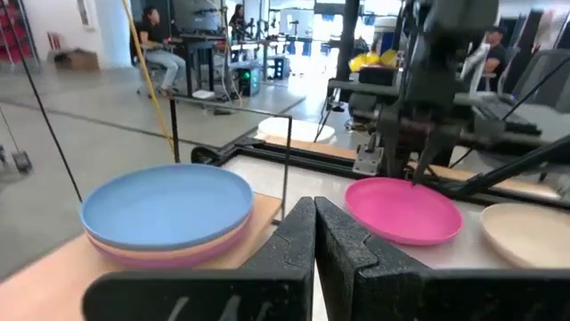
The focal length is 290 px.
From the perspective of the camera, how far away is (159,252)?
29.7 centimetres

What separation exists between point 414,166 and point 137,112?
11.595 feet

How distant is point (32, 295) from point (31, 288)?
0.035 feet

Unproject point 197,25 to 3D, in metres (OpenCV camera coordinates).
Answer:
(-1.143, -1.741, 3.630)

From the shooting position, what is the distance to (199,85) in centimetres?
415.2

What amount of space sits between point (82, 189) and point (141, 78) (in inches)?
144.46

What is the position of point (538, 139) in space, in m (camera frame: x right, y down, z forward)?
(0.661, -0.062, 0.750)

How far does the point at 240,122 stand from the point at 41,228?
6.934ft

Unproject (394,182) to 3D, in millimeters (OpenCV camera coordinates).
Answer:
(212, 38, 568)

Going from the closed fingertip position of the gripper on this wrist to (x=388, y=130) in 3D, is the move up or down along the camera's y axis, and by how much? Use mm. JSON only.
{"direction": "up", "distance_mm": 62}

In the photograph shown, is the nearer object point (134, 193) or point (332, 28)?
point (134, 193)

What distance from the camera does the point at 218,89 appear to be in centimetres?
422.9

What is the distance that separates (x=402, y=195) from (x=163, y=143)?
258.5cm

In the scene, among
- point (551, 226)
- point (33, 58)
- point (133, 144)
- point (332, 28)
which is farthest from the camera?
point (33, 58)

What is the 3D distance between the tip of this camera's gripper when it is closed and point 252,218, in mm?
306

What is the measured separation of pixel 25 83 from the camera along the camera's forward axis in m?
4.164

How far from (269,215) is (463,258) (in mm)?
291

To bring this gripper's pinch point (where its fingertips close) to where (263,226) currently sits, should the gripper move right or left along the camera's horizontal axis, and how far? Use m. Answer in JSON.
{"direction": "left", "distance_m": 0.043}

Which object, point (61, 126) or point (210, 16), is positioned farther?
point (210, 16)

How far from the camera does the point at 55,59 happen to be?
16.576 ft

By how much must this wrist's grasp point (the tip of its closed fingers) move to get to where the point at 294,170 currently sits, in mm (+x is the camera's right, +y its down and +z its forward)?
(5, -2, 531)

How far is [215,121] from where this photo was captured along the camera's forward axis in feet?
10.864

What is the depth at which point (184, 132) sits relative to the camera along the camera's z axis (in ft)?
9.763

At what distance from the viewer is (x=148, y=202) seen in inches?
14.82

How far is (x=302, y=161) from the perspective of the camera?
2.154ft

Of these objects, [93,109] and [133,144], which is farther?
[93,109]

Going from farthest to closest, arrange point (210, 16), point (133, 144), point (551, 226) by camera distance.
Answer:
1. point (210, 16)
2. point (133, 144)
3. point (551, 226)
